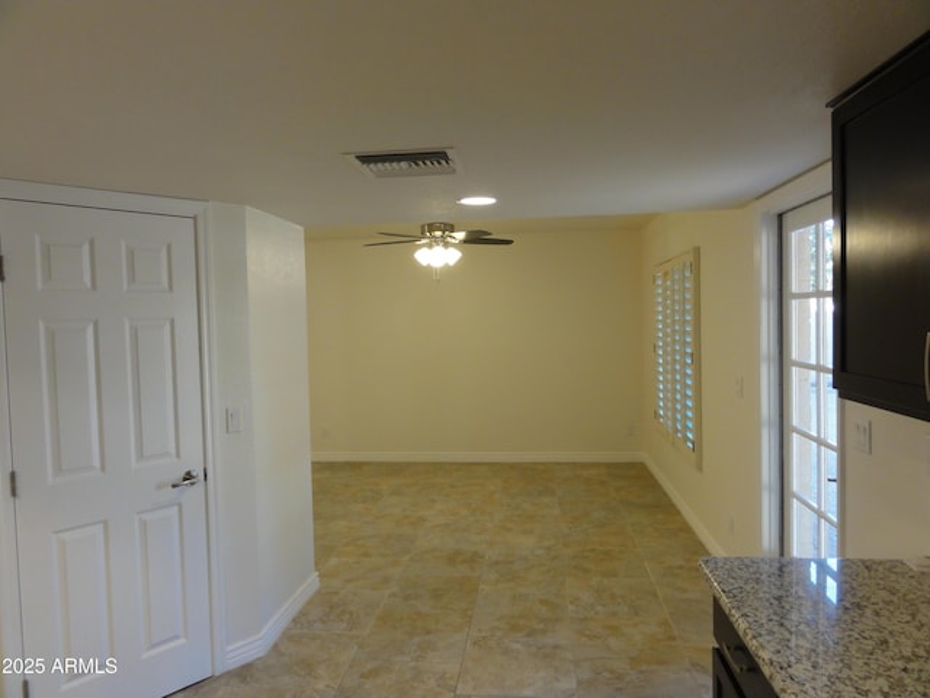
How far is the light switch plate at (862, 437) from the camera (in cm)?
200.4
